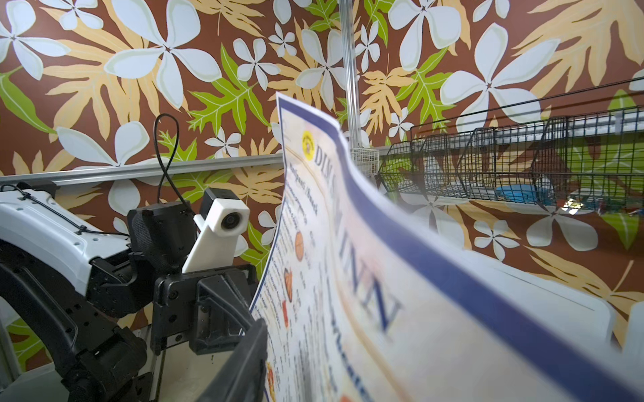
To line up with the menu, the gripper must shift right.
Aligning the fingers with the menu, as seen in the wrist camera, takes a vertical move of 2.0 centimetres up.
Looking through the camera, the menu is about 7.4 centimetres away.
